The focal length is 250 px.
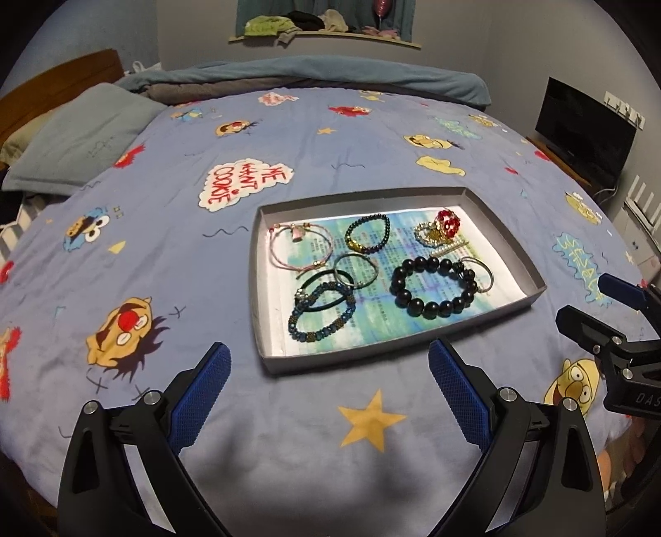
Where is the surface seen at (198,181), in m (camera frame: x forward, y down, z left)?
(0.376, -0.158, 0.226)

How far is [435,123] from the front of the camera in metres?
0.632

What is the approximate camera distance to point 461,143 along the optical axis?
21.21 inches

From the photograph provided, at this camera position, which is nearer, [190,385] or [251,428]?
[190,385]

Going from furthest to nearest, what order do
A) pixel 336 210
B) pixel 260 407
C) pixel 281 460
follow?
pixel 336 210
pixel 260 407
pixel 281 460

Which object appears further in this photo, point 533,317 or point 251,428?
point 533,317

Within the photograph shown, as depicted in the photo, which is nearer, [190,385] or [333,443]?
[190,385]

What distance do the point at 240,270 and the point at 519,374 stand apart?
30.7 cm

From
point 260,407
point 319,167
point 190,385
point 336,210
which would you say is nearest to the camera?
point 190,385

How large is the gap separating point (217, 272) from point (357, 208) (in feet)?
0.610

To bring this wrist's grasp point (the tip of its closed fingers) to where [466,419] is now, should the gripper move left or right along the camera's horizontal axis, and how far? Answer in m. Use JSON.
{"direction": "right", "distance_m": 0.049}

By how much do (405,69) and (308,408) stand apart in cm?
129.6

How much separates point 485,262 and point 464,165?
289 mm

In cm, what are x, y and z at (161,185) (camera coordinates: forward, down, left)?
(36.9, -16.0, 30.8)

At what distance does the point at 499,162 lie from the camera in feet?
1.607

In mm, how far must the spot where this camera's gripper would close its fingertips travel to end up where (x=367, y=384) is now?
84

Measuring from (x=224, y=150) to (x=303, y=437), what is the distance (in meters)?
0.525

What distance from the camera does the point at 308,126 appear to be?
55.2cm

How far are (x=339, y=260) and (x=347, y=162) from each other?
233 mm

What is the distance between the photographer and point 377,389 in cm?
18.5

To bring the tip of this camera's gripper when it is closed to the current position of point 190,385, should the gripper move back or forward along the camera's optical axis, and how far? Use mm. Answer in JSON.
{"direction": "back", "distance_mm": 56}

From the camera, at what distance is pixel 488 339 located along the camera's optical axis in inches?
8.10

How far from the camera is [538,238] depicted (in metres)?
0.306

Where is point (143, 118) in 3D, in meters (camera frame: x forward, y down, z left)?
(0.623, -0.579, 0.701)

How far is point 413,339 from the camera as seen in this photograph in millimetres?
188

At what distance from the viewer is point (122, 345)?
0.602 ft

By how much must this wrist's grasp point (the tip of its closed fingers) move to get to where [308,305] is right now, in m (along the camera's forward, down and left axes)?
(0.103, -0.005, 0.020)
